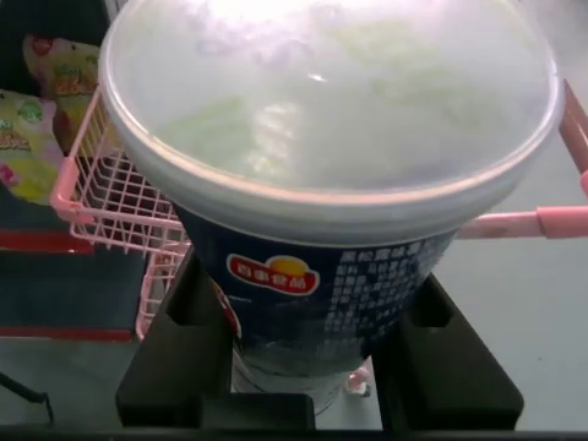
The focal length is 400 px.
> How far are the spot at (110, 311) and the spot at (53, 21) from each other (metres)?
0.671 m.
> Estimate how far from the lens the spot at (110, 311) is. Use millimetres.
985 mm.
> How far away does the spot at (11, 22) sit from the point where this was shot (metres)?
0.633 m.
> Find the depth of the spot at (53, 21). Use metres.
0.628 m.
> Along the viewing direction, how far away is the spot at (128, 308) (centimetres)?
99.7 cm.
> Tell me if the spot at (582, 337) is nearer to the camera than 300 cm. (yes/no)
Yes.
